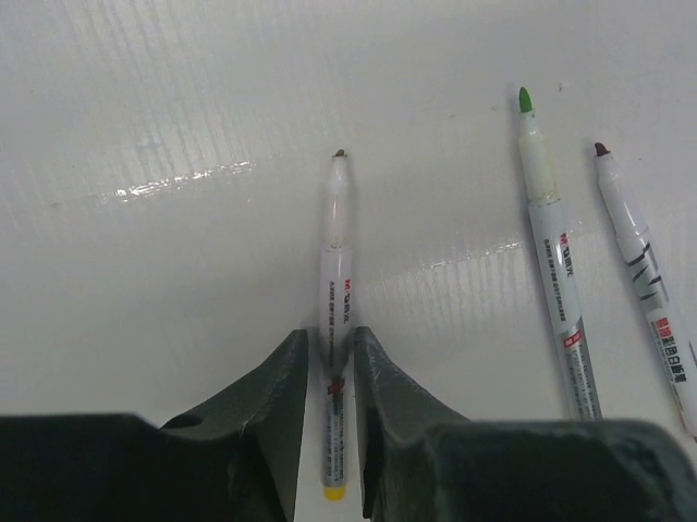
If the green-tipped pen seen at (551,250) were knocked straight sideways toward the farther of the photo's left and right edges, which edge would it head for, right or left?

left

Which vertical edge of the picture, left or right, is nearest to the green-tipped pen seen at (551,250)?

right

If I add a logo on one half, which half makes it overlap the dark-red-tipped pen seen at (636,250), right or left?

right

